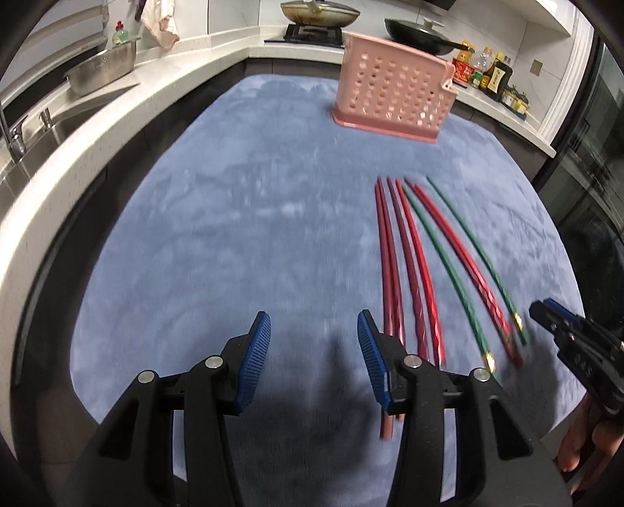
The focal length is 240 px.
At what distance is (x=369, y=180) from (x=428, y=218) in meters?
0.08

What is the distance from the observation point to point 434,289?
19.1 centimetres

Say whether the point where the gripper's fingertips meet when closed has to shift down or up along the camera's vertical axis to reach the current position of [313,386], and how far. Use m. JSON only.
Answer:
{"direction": "down", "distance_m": 0.054}

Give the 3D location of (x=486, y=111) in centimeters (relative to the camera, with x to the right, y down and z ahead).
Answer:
(62.3, -50.6, 57.2)

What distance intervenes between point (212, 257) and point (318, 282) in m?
0.09

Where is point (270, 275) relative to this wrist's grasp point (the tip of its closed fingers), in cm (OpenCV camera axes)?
(-3.2, -1.8, 5.2)

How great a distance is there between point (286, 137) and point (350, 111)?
10.5 cm

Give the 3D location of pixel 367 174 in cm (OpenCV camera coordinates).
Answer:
(6.3, -9.1, 26.3)

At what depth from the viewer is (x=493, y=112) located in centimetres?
56.4

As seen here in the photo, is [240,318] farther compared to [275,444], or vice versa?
[240,318]

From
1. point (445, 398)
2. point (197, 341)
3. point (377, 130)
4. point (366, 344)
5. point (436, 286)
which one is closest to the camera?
point (445, 398)

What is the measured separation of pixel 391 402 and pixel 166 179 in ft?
0.94

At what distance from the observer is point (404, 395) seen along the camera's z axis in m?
0.06

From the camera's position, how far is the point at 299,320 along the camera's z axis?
6.52 inches

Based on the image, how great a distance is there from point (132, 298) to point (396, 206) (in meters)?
0.27

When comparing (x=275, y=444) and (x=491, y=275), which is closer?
(x=275, y=444)

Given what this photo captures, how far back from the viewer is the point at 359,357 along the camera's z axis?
6.13 inches

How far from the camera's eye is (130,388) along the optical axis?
0.05 meters

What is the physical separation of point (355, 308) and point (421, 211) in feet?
0.46

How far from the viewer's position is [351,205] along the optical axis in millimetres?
232

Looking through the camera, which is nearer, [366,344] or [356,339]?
[366,344]

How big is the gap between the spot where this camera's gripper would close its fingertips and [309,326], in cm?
3.8

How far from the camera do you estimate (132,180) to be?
0.28 metres

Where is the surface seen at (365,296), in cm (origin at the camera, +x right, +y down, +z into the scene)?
(4.1, 3.4, 18.1)

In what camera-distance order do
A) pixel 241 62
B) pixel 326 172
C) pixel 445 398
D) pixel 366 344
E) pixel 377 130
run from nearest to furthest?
1. pixel 445 398
2. pixel 366 344
3. pixel 326 172
4. pixel 377 130
5. pixel 241 62

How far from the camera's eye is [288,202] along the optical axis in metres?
0.22

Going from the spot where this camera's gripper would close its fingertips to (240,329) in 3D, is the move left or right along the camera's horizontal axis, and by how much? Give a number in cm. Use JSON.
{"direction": "left", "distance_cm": 5.1}
